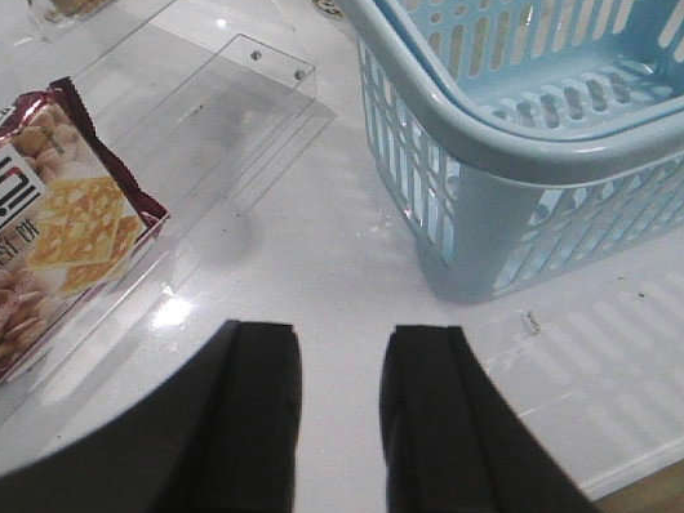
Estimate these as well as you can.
Operator: Need to know how much deeper the point at 471,182 is than the point at 186,458. Measure in millimetres. Reply in plain English.
Robot: It's 231 mm deeper.
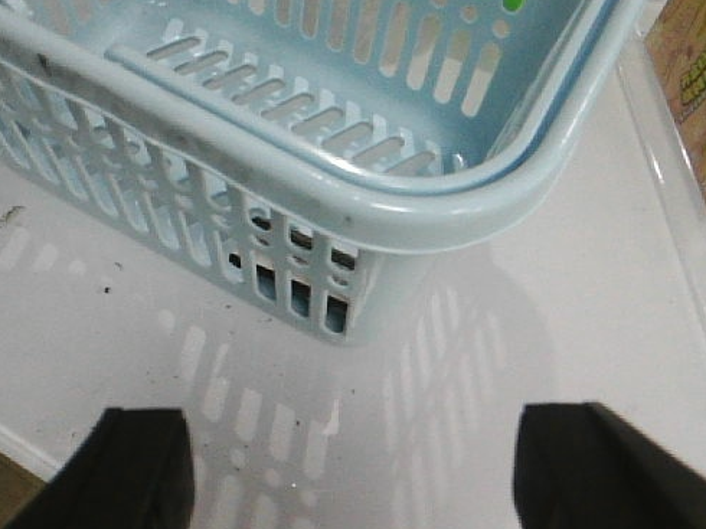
Operator: Need to know how much deeper the point at 445,340 is than the point at 617,13. Measure in millimetres. Reply in plain English.
Robot: It's 132 mm deeper.
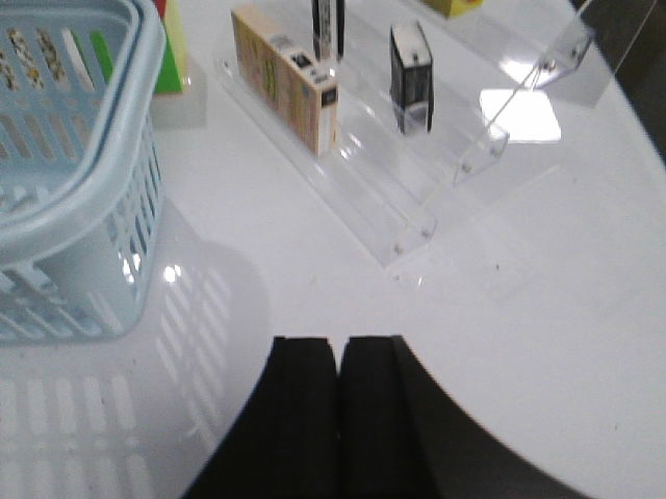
Operator: Need to know how much deeper the point at 163,414 is than the point at 402,414. Measure in millimetres. Reply in plain English.
Robot: It's 274 mm deeper.
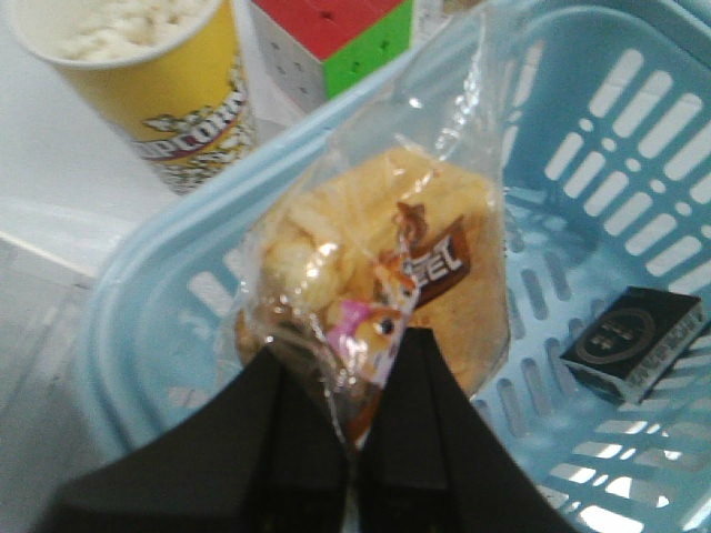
Operator: Need to know how much deeper the point at 229,199 is than the point at 456,343. Measure in millimetres. Reply in plain English.
Robot: It's 87 mm deeper.
